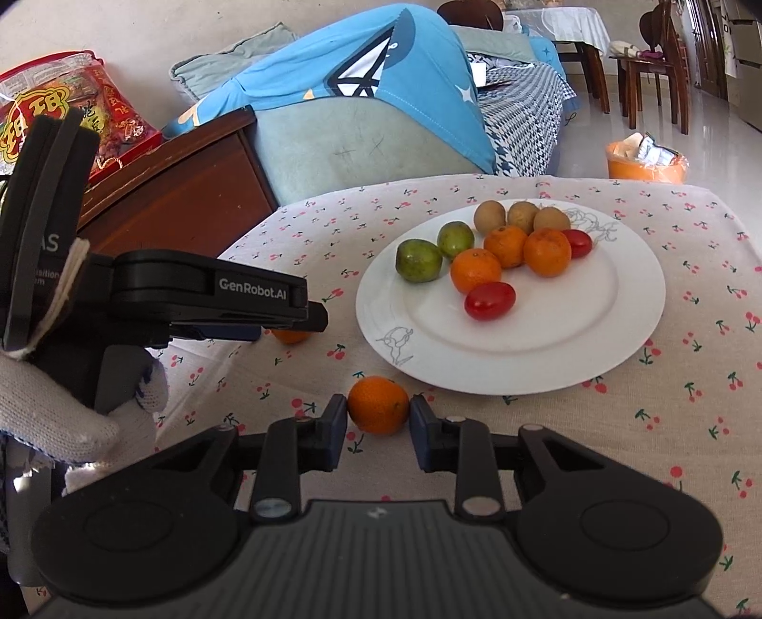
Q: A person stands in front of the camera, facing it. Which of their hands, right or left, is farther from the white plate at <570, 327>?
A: Right
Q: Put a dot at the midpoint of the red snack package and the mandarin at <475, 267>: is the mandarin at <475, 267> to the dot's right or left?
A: Right
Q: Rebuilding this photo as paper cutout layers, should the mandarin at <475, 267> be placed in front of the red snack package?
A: Yes
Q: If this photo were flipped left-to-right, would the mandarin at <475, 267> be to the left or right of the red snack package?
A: Left
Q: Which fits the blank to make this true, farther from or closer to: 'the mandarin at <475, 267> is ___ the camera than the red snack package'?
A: Closer to
